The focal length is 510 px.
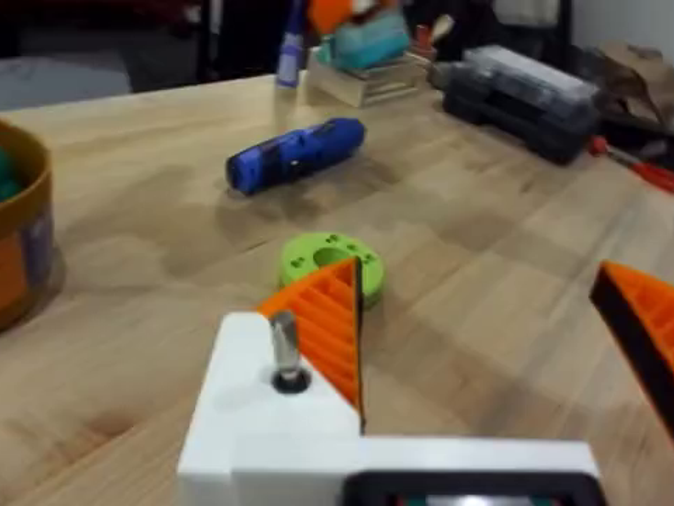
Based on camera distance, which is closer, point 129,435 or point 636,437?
point 129,435

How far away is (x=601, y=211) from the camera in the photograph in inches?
26.99

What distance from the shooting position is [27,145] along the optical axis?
0.34 meters

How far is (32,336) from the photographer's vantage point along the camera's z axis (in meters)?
0.33

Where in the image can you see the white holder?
[260, 408]

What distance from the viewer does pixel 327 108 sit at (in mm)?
761

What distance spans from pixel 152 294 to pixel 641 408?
39.7 cm

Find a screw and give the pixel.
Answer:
[284,345]

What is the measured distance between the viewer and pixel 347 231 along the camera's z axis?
512 mm

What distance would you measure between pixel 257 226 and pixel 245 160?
7.2cm

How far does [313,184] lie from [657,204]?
0.54m

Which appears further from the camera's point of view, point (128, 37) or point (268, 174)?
point (128, 37)

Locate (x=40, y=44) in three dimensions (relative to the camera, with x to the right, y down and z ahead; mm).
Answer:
(-781, -549, 1379)

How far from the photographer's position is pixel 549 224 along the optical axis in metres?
0.62

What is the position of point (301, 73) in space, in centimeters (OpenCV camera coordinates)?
(-5.8, -29.5, 85.0)

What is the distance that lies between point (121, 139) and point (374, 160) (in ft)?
0.97

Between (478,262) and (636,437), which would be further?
(478,262)

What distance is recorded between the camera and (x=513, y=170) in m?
0.73

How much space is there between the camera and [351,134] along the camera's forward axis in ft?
2.02
